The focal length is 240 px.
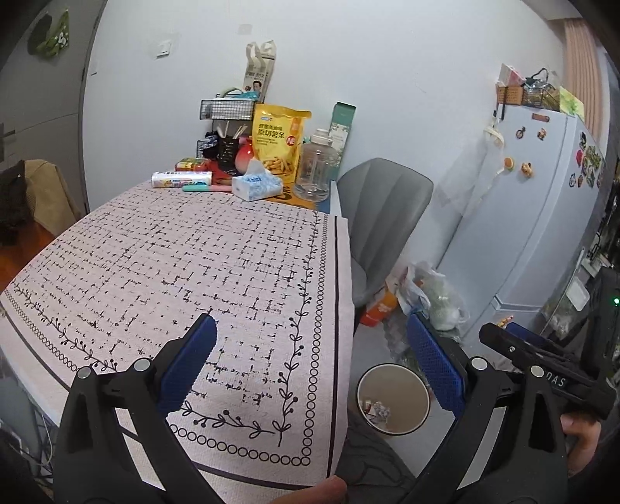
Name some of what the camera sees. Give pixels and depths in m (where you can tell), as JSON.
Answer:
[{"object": "tissue pack", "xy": [256, 186], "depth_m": 0.652}, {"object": "yellow snack bag", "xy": [277, 144], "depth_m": 0.778}, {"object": "fridge", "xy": [543, 202]}, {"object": "clear jar", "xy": [316, 167]}, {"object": "round waste bin", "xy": [393, 399], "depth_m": 0.676}, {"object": "pink patterned tablecloth", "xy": [186, 264], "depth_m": 0.387}]

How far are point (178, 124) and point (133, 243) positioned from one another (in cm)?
97.5

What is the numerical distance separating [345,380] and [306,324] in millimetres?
102

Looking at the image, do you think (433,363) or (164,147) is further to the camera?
(164,147)

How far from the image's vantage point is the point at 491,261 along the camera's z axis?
0.84 metres

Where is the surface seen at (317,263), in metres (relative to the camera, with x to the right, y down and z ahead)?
(0.015, 0.030, 0.475)

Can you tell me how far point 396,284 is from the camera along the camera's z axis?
1293 millimetres

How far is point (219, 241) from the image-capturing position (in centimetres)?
47.0

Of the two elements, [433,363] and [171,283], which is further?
[171,283]

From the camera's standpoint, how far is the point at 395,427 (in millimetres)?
610

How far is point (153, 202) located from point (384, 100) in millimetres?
1014

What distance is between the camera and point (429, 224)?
1.19 metres

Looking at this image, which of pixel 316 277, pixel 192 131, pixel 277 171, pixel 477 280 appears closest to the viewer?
pixel 316 277

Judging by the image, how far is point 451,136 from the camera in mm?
931

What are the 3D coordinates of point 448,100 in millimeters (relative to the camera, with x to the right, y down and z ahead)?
(667, -712, 841)

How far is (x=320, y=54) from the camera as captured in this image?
815 millimetres

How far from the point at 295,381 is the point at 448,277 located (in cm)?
120.6

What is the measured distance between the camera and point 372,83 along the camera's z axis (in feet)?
2.84
